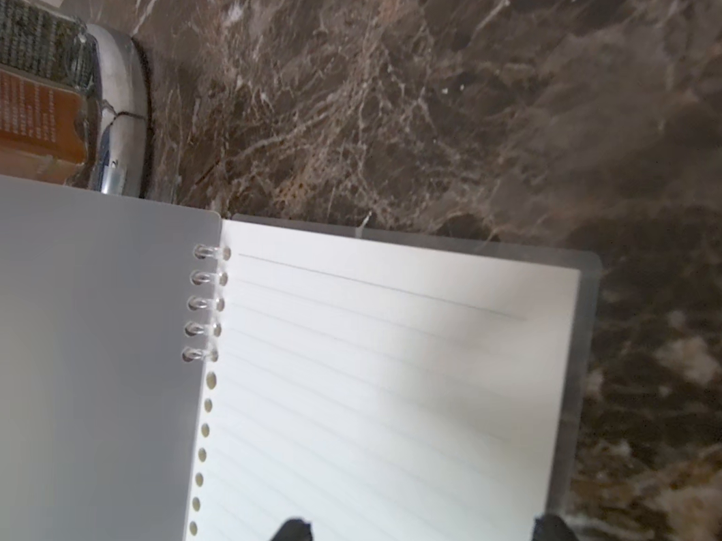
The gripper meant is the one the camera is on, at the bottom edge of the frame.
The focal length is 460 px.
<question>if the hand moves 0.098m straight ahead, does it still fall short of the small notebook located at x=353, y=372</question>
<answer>No.</answer>
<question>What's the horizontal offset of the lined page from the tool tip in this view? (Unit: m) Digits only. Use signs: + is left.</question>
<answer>0.013</answer>
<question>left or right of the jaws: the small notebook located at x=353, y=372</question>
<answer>left</answer>
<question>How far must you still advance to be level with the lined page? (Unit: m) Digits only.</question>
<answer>0.042</answer>
